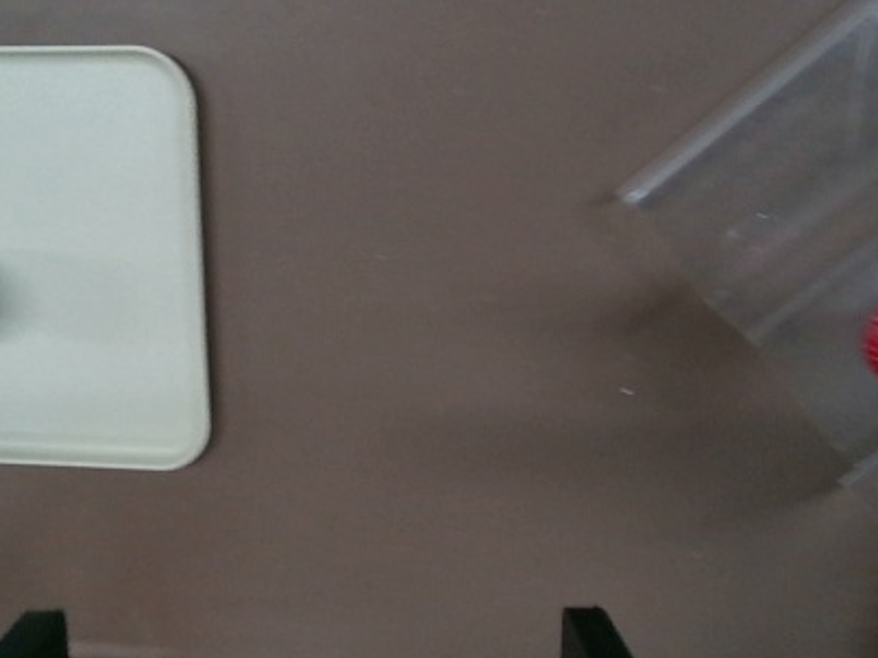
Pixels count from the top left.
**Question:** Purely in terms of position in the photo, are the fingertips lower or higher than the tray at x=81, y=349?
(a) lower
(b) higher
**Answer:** a

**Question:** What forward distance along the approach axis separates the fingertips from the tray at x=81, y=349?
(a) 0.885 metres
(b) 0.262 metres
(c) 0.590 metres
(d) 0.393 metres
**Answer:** d

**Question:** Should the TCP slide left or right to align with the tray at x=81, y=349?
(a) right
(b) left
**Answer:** b

